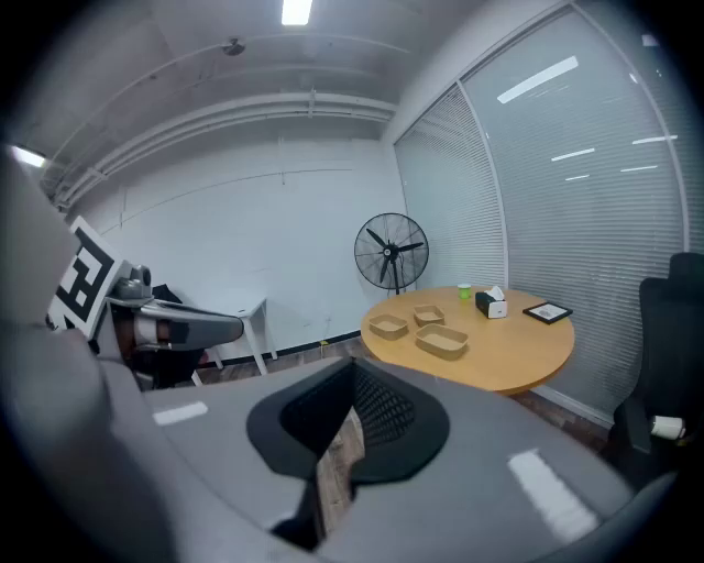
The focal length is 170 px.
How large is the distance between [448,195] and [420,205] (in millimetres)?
381

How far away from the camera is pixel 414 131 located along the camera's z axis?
1.34m

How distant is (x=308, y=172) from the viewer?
1.70m

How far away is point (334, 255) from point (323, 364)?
183.5 centimetres

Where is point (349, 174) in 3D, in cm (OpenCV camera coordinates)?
(-6.7, -126.4, 182.9)

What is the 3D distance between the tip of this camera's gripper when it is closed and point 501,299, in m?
0.76

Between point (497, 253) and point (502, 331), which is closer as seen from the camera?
point (502, 331)

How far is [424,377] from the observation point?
0.249 feet

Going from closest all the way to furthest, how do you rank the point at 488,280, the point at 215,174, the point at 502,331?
the point at 502,331, the point at 488,280, the point at 215,174

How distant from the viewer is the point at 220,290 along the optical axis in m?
1.56

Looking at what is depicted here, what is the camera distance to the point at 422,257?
150.7cm

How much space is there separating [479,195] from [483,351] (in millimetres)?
1123

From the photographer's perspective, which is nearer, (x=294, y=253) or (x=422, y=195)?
(x=422, y=195)

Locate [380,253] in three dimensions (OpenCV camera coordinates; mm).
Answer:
(251, -244, 1623)

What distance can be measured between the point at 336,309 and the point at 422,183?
5.567ft

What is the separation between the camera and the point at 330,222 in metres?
1.84

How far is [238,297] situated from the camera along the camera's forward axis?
5.344 feet

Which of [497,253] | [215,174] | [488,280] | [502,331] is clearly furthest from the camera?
[215,174]

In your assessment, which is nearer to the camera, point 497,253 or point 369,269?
point 497,253

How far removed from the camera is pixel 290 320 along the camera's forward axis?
1825 mm

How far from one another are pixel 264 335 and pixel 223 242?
115.3 cm

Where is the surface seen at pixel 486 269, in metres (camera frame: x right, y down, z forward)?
(0.984, -0.060, 1.049)

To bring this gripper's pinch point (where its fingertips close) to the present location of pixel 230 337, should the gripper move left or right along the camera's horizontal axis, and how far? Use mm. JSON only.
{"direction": "left", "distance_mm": 109}

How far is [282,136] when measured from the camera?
155.6 centimetres

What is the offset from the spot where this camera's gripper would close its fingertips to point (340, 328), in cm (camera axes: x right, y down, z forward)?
(-17.1, 57.3, 190.8)

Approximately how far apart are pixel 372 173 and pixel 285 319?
6.821 ft

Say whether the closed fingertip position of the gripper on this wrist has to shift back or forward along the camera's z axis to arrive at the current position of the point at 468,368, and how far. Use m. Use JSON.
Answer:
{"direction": "forward", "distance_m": 0.261}
